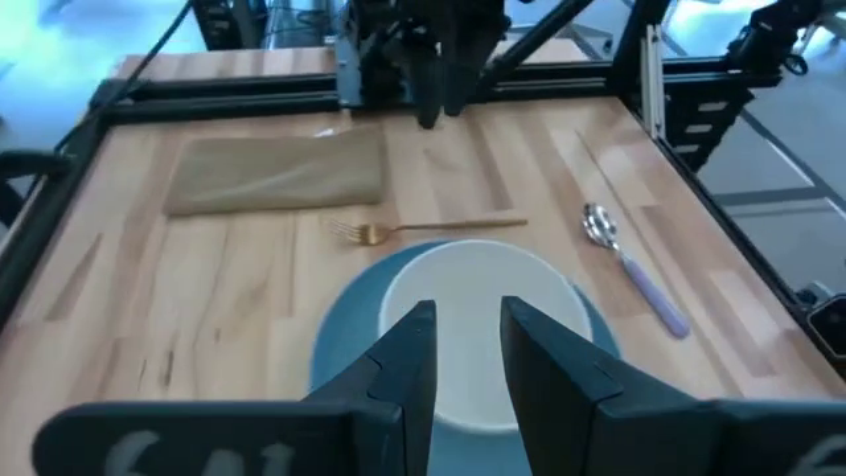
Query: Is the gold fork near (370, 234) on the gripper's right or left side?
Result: For the gold fork near (370, 234), it's left.
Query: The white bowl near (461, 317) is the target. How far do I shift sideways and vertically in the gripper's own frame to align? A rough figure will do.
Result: Shift 2 cm right and 12 cm down.
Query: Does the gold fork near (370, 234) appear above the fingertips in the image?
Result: Yes.
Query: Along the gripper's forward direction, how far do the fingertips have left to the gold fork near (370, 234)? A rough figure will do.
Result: 33 cm more.
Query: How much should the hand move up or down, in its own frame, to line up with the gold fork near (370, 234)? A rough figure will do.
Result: It's 9 cm down.
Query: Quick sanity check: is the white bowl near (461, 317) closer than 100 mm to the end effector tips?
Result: No
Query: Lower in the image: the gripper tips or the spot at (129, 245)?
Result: In the image, the gripper tips appear lower than the spot at (129, 245).
